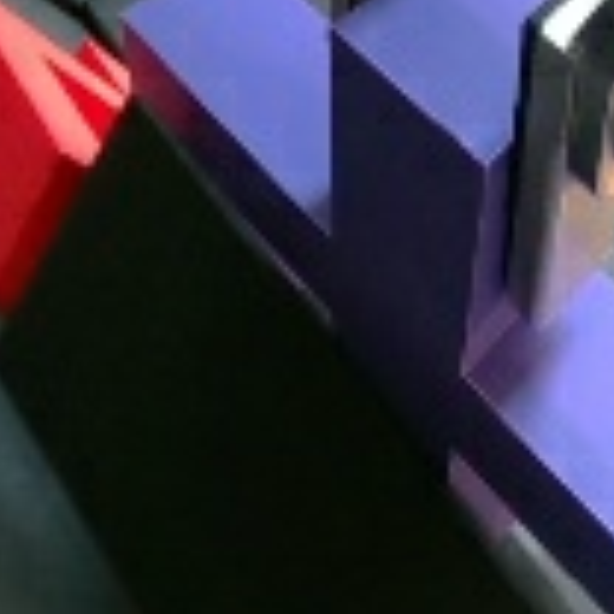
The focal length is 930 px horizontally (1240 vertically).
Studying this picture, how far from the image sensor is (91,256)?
0.579 ft

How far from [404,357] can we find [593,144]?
4.9cm

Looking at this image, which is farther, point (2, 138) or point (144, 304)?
point (2, 138)

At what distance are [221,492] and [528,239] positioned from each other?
0.207ft

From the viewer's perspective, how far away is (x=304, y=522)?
14.8 cm

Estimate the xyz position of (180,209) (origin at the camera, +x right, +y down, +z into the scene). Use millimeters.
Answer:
(-22, -13, 168)

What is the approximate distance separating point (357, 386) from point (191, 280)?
0.117 ft

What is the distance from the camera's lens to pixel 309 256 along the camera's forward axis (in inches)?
6.38

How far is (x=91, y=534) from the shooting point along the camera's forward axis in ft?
0.551

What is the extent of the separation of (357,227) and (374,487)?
0.030m

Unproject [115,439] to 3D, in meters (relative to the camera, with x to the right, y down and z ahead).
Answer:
(-0.034, 0.018, 0.169)

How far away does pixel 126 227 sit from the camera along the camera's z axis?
0.569 feet

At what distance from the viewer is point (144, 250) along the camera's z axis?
6.73 inches

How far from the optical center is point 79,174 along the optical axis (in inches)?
8.12

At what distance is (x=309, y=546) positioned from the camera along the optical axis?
147 mm

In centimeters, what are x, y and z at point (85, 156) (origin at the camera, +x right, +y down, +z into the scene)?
(-4.8, -2.4, 20.9)

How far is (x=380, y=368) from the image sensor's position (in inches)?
6.08

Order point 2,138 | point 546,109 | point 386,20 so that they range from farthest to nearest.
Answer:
point 2,138 → point 386,20 → point 546,109

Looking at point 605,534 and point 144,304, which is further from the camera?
point 144,304

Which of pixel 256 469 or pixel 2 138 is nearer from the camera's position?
pixel 256 469

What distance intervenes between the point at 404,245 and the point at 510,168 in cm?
2.0

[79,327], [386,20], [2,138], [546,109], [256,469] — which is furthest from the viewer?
[2,138]

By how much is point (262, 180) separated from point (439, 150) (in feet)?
0.167
